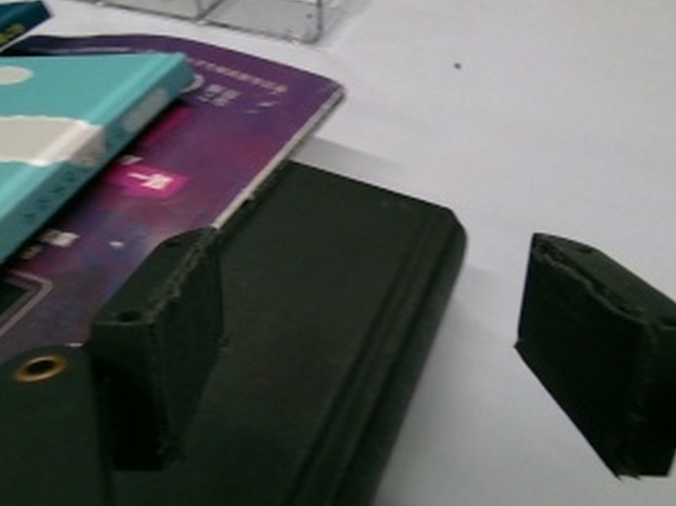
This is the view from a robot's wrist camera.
Prompt: Could you figure out which of the black book at (338, 321) and the purple book at (184, 144) is farther away?
Response: the purple book

Prompt: How far is the surface at (517, 88) from where the picture was taken?
Response: approx. 27.0 centimeters

Prompt: Range to the surface at (199, 128)?
Response: approx. 17.3 centimeters

